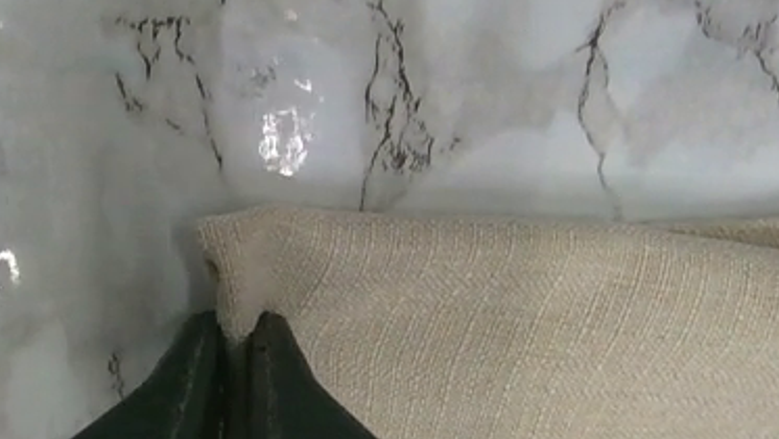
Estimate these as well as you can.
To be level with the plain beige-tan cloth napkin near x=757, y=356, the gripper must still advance 0.2 inches.
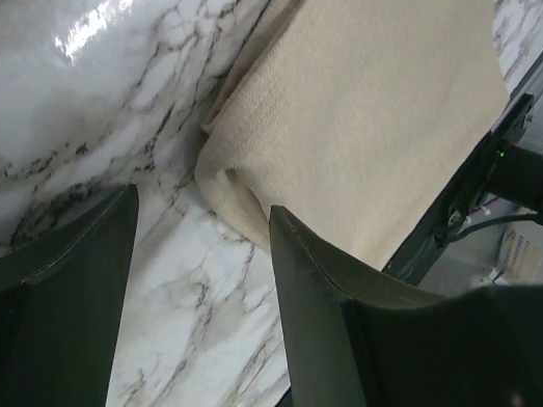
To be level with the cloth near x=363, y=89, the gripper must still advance 3.8 inches.
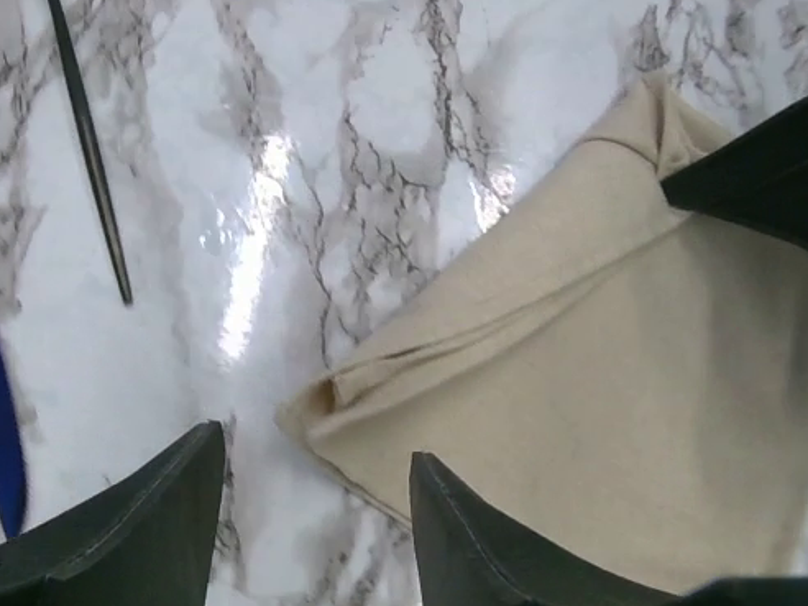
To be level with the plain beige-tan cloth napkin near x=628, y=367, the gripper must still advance 5.0 inches.
